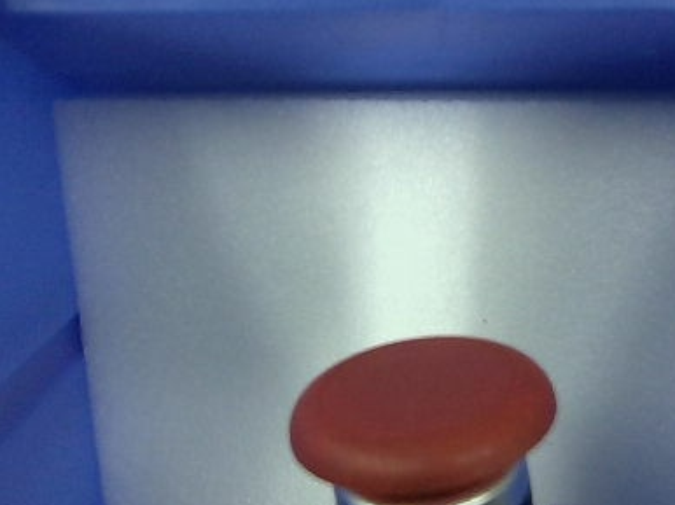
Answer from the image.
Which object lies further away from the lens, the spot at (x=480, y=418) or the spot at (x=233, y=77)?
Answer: The spot at (x=233, y=77)
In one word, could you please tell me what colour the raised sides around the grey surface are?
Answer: Blue
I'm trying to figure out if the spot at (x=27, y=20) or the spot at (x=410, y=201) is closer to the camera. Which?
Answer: The spot at (x=27, y=20)
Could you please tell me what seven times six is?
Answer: Forty-two
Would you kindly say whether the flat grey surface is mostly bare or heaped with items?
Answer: Mostly bare
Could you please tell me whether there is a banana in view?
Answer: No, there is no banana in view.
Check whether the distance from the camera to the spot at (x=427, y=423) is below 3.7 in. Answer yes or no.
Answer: No
